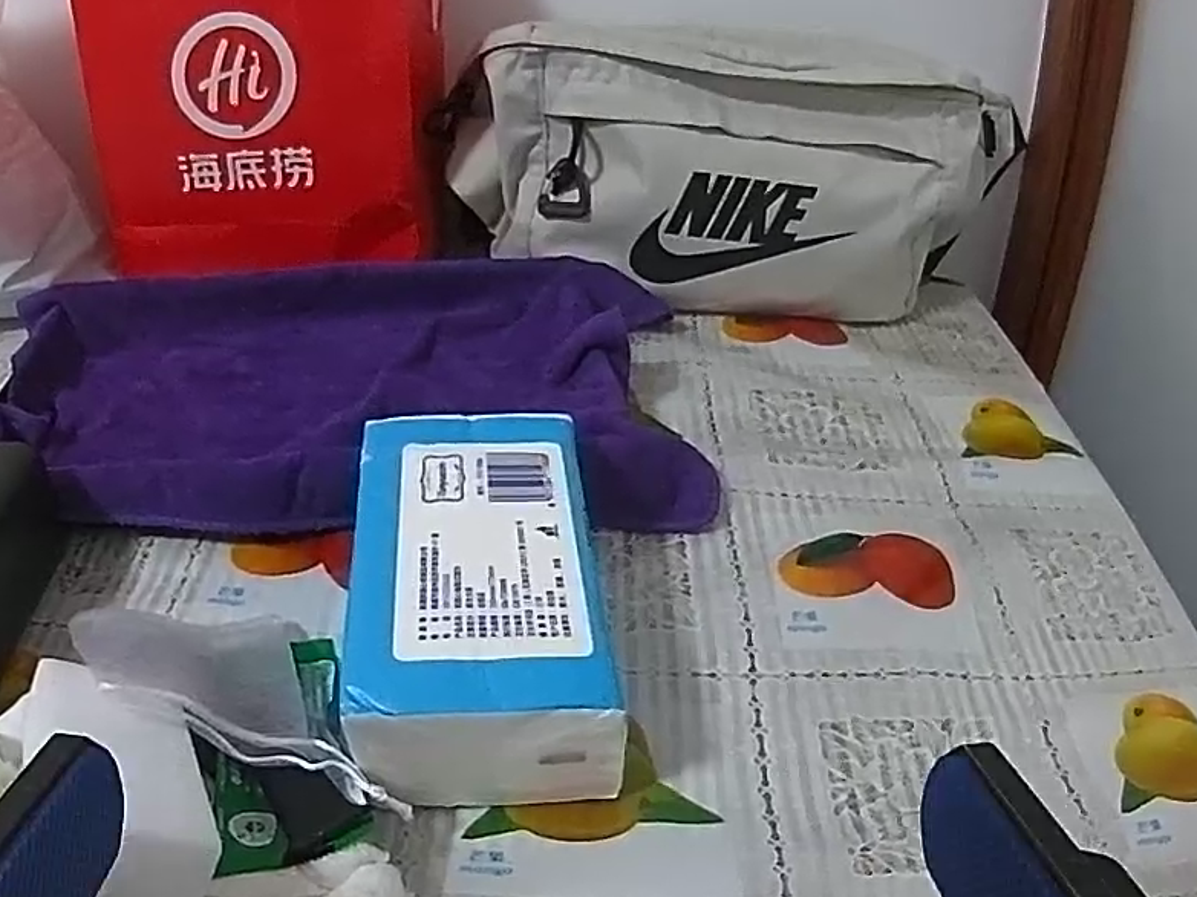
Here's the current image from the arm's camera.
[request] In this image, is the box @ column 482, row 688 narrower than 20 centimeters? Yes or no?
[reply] yes
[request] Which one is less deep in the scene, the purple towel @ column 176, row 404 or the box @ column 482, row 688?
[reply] box
